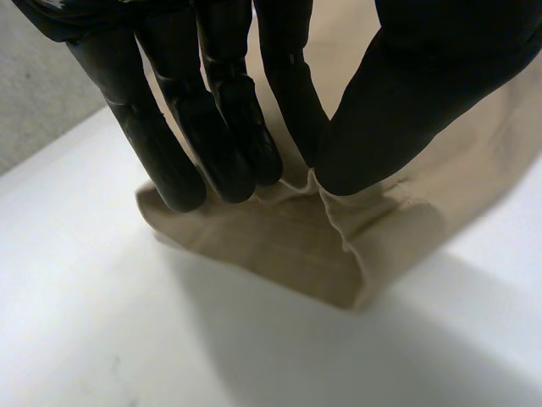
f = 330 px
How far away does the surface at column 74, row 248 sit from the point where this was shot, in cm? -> 23.6 cm
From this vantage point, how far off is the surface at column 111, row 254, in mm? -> 210 mm
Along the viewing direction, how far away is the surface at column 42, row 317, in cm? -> 19.1 cm
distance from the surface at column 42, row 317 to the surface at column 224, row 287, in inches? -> 4.8 in
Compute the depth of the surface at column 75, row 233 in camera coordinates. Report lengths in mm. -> 252 mm
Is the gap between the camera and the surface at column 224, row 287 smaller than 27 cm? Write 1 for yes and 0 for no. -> 1
